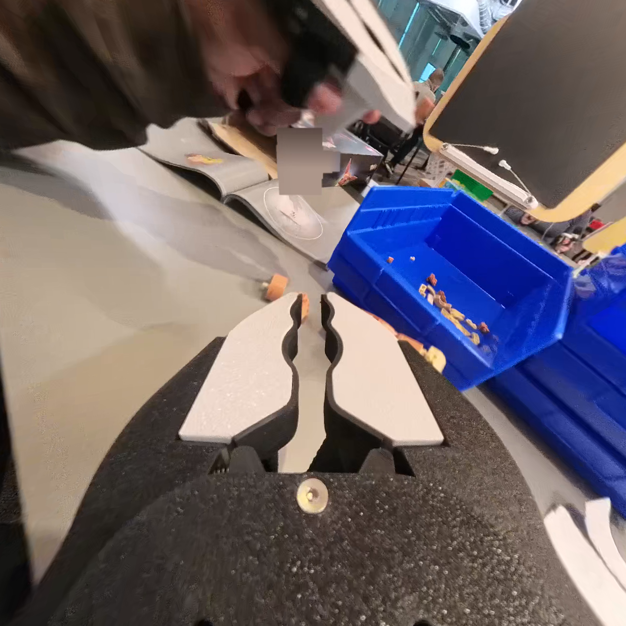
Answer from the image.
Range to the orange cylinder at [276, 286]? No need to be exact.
0.28 meters

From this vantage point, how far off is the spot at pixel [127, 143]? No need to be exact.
0.25 meters

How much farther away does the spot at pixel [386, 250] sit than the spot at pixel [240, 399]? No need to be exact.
0.33 meters

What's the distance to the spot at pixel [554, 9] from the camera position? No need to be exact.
0.44 meters

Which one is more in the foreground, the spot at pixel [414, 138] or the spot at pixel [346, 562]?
the spot at pixel [346, 562]

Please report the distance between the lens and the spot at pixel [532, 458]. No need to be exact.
0.29 meters

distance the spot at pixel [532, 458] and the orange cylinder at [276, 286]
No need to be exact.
0.34 meters

